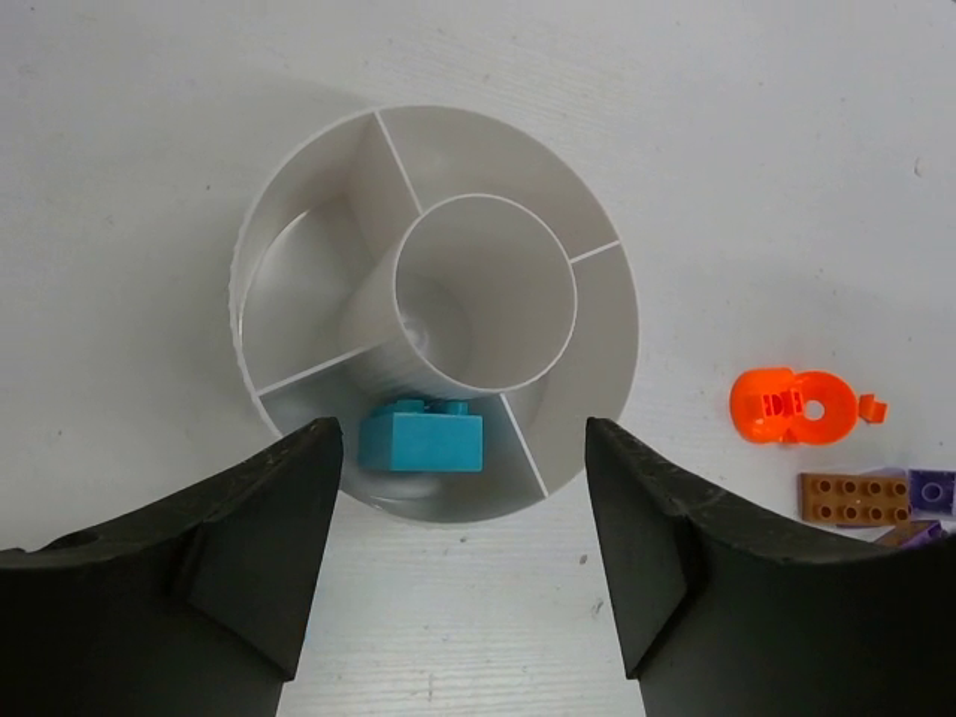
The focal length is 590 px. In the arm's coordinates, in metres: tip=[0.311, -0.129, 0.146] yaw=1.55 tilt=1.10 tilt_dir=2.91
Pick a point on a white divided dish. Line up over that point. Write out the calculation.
White divided dish: pixel (456, 277)
Spot straight below the gripper: (406, 439)
Offset right in the image ≈ 0.028 m
Offset up in the image ≈ 0.068 m
Image right, in the arm's axes = (cos(yaw), sin(yaw)) = (cos(1.55), sin(1.55)) = (0.021, 1.000)
Image up, in the arm's axes = (-sin(yaw), cos(yaw)) = (-1.000, 0.021)
Move = offset right × image right + offset up × image up = 0.028 × (0.021, 1.000) + 0.068 × (-1.000, 0.021) = (-0.067, 0.029) m
Goal = tip + move = (0.311, -0.129) + (-0.067, 0.029) = (0.244, -0.100) m
Distance to move = √((-0.067)² + 0.029²) = 0.073 m
Lined up before moving (within 0.02 m)? 0.073 ≥ 0.02, so no
